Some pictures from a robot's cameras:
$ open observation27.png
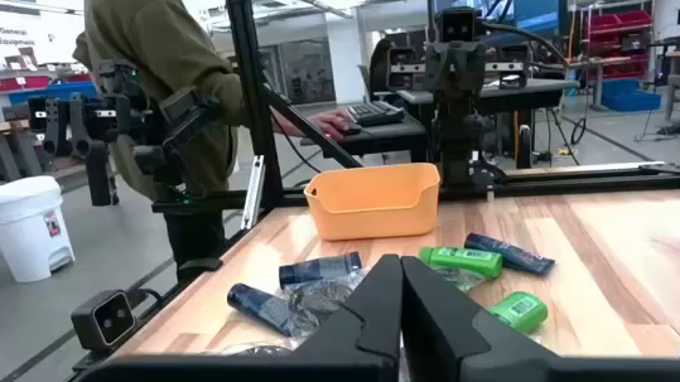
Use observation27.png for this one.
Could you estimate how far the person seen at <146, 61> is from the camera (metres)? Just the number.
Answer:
0.86
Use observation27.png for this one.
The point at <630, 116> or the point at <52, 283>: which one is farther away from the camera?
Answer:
point at <630, 116>
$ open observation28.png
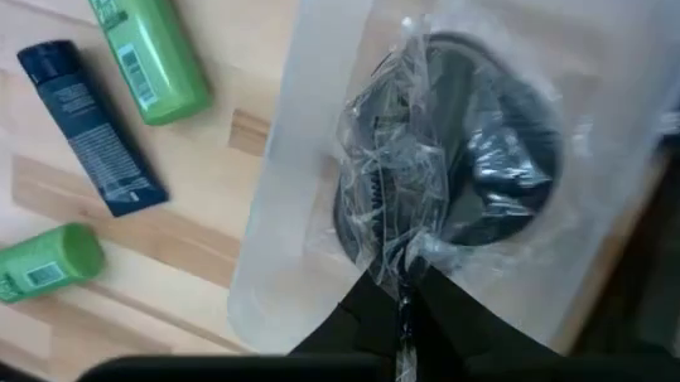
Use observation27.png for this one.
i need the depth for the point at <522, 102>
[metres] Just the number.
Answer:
1.14
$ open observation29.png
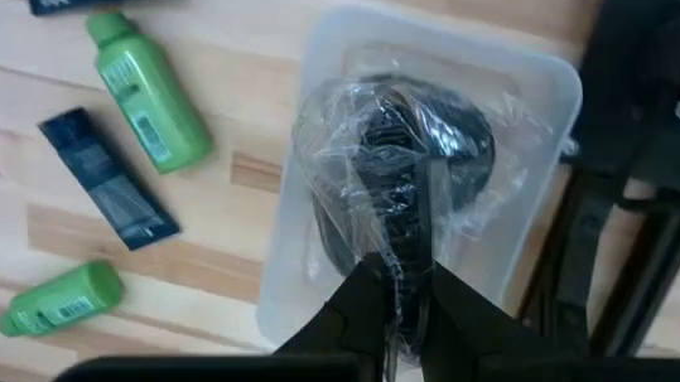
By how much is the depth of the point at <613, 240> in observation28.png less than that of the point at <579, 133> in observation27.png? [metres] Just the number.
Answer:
4.07
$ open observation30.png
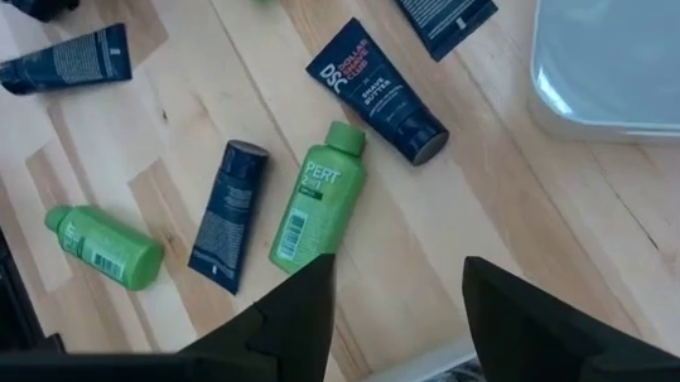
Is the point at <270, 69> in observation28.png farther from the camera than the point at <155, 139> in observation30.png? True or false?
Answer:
False
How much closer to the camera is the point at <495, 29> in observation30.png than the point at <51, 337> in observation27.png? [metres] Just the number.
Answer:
1.84
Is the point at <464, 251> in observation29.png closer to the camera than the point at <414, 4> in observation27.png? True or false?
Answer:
True
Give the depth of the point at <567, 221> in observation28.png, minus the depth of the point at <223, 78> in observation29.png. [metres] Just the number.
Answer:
-0.07
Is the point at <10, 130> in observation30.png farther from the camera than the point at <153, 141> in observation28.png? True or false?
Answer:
True
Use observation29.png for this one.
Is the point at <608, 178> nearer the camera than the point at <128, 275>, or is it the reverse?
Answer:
point at <608, 178>
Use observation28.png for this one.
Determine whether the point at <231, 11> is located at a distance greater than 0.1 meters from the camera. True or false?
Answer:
True
